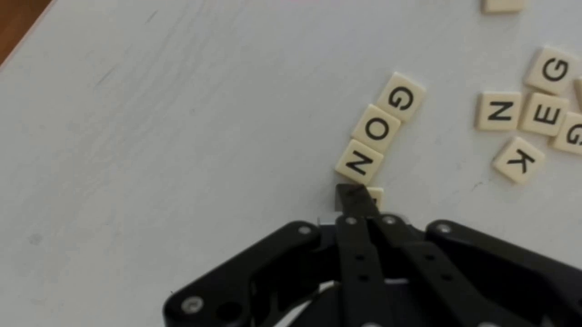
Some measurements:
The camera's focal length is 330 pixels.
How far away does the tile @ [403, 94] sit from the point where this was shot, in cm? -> The picture puts the tile @ [403, 94] at a depth of 16.4 cm.
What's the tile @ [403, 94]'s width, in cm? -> The tile @ [403, 94] is roughly 1.9 cm across.
